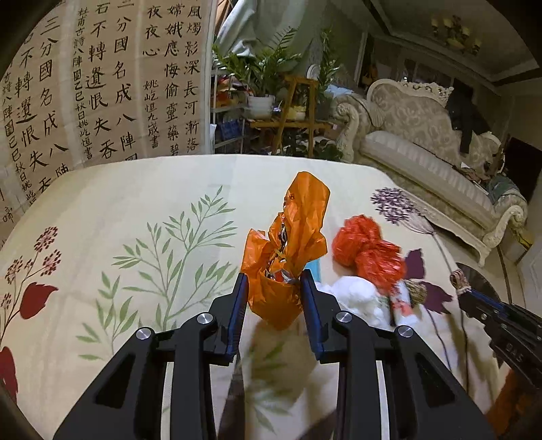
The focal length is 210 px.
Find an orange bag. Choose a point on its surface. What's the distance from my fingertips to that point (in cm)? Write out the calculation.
Where the fingertips would meet: at (273, 281), depth ≈ 13.1 cm
Orange bag: at (273, 263), depth ≈ 11.3 cm
Ahead = object depth − fingertip depth = 11.3 − 13.1 = -1.8 cm
Right of the fingertips ≈ 0.0 cm
Down from the fingertips ≈ -1.5 cm
Total distance = √(ahead² + right² + down²) = √((-1.8)² + 0.0² + (-1.5)²) = 2.3 cm
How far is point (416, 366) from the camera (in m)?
0.044
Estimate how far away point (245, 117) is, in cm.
107.1
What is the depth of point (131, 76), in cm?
47.3
